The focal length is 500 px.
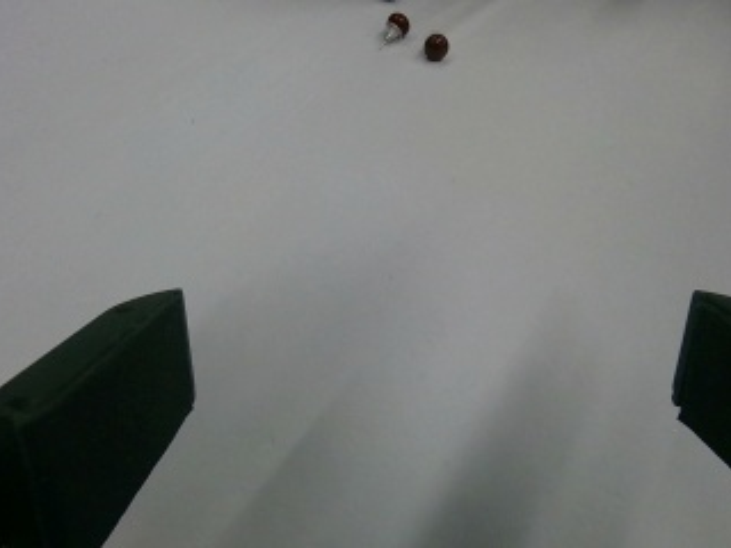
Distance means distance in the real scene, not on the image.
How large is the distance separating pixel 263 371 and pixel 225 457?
2.5 centimetres

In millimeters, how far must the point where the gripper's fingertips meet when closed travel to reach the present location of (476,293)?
50

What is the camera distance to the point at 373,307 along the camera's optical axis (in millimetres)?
155

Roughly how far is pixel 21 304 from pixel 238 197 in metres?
0.073

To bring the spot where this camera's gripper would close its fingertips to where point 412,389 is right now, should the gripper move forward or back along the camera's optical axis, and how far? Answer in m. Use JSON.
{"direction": "forward", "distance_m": 0.026}

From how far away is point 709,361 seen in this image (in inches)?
3.05

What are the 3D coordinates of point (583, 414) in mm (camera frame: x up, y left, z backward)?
(-40, -61, -136)

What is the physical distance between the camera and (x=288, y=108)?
0.208m

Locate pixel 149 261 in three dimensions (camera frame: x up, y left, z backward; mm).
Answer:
(4, 69, -162)

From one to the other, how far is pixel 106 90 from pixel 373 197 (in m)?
0.125

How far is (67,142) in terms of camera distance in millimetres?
193

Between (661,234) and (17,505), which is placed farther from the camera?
(661,234)

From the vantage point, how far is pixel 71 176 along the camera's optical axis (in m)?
0.183

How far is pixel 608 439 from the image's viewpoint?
0.434ft

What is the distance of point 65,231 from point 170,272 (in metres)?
0.041

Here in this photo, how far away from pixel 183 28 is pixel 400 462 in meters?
0.223

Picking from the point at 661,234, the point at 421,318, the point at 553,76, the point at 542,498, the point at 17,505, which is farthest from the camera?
the point at 553,76

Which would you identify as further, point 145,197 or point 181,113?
point 181,113

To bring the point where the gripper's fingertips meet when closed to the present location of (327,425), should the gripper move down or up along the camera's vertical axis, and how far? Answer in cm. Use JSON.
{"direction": "down", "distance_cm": 3.3}

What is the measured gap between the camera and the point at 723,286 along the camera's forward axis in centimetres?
16.2

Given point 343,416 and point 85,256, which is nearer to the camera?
point 343,416

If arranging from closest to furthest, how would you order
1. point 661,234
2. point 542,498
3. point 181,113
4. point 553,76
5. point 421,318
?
point 542,498 < point 421,318 < point 661,234 < point 181,113 < point 553,76

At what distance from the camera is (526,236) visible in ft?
0.566

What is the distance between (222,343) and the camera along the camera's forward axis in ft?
0.481

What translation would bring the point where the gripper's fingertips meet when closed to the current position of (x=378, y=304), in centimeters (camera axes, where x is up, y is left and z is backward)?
(-0.2, 1.1, -4.2)

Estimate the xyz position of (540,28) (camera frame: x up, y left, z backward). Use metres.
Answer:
(0.128, -0.092, -0.254)

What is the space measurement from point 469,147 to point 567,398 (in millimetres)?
107
